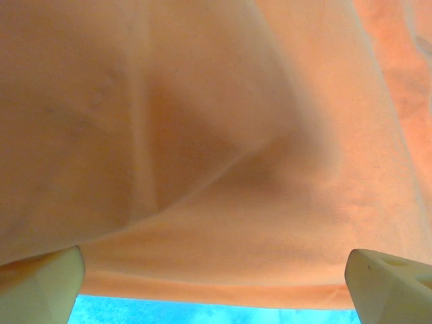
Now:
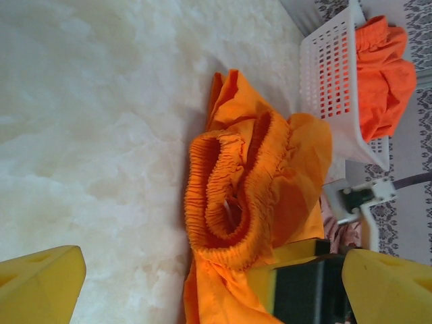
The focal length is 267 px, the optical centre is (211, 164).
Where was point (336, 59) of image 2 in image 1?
out of view
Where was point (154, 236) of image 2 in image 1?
hidden
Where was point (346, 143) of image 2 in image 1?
out of view
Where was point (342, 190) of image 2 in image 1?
moved
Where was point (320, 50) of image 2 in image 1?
out of view
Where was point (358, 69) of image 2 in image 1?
out of view
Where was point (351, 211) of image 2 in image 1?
moved
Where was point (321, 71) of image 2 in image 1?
out of view
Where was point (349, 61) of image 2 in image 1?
out of view
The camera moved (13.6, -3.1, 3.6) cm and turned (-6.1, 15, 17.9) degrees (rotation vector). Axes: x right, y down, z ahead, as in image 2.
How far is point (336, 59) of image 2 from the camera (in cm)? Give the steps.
Same point in image 1: out of view, so can't triangulate
Depth by eye ≈ 44.3 cm
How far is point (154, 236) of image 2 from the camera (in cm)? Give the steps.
Same point in image 1: hidden, so can't triangulate
Depth by eye ≈ 22.7 cm
